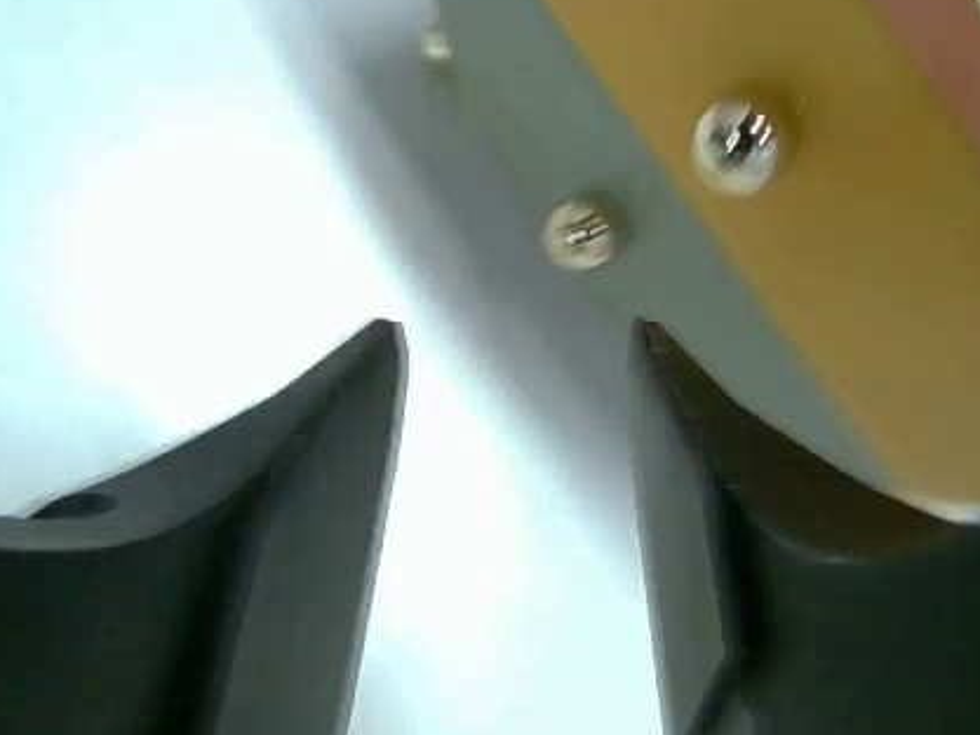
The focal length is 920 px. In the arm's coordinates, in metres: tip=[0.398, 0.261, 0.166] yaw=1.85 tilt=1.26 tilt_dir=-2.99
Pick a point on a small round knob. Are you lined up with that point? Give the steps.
Small round knob: at (739, 142)
Spot straight below the gripper: (340, 449)
Offset right in the image ≈ 0.053 m
Offset up in the image ≈ 0.052 m
Image right, in the arm's axes = (cos(yaw), sin(yaw)) = (cos(1.85), sin(1.85)) = (-0.276, 0.961)
Image up, in the arm's axes = (-sin(yaw), cos(yaw)) = (-0.961, -0.276)
Move = offset right × image right + offset up × image up = 0.053 × (-0.276, 0.961) + 0.052 × (-0.961, -0.276) = (-0.065, 0.037) m
Goal = tip + move = (0.398, 0.261) + (-0.065, 0.037) = (0.333, 0.298) m
Length of the move = √((-0.065)² + 0.037²) = 0.075 m
Lined up (within 0.02 m)? 0.075 ≥ 0.02, so no
